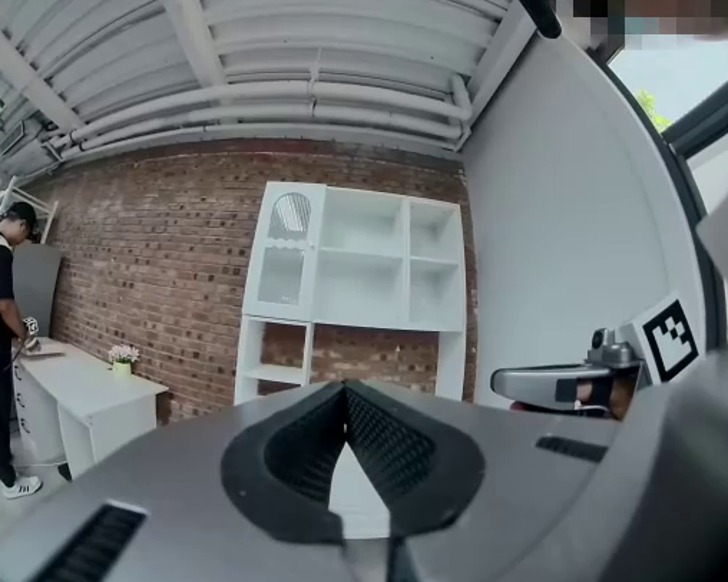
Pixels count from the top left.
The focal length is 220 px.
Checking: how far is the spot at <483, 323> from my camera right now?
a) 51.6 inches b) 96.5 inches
a
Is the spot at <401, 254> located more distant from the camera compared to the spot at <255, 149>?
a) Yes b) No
b
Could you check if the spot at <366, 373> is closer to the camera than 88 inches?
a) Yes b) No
a
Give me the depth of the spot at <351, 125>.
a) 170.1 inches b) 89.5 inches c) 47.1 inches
c
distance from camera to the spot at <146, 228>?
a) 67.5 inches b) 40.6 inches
b
